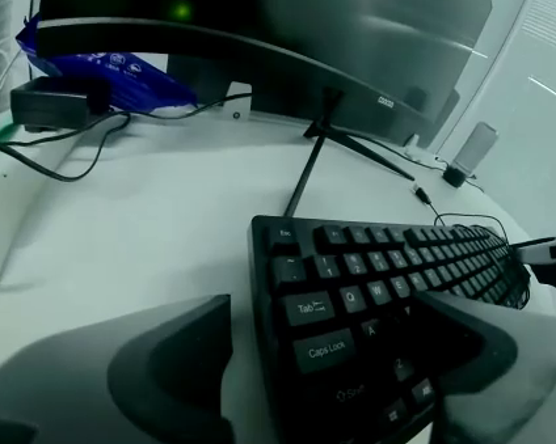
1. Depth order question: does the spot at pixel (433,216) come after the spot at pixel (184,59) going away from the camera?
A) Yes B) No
A) Yes
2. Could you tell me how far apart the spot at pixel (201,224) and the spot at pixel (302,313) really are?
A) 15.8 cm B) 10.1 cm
B) 10.1 cm
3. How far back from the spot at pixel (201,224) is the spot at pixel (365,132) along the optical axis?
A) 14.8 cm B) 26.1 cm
B) 26.1 cm
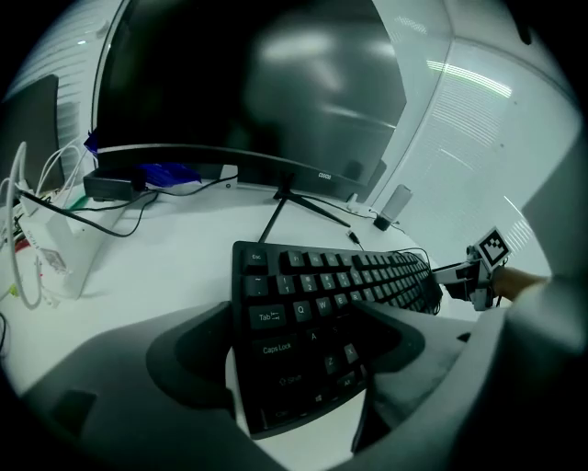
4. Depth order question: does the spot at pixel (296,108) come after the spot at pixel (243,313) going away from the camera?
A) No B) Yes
B) Yes
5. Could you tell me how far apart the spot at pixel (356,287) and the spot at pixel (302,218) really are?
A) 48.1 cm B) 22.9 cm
B) 22.9 cm
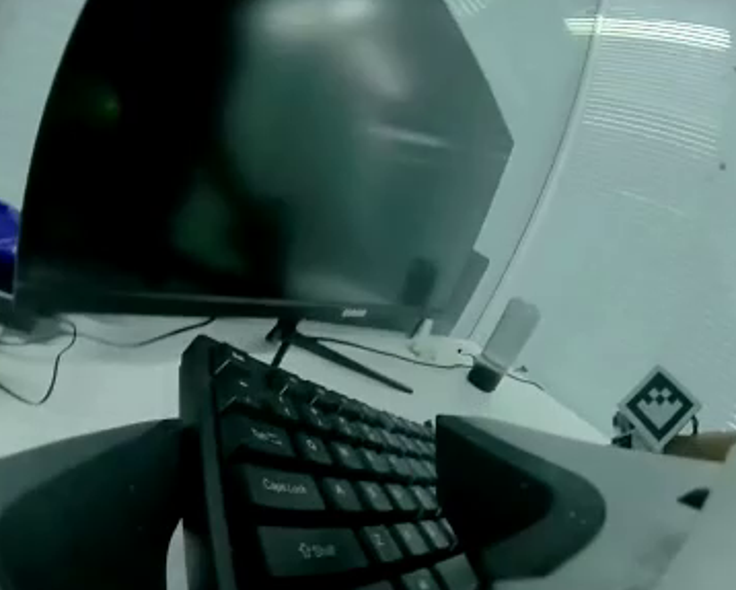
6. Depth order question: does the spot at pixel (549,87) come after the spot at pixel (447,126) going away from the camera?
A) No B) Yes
B) Yes
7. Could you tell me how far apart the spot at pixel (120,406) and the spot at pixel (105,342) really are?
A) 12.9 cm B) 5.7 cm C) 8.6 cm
C) 8.6 cm
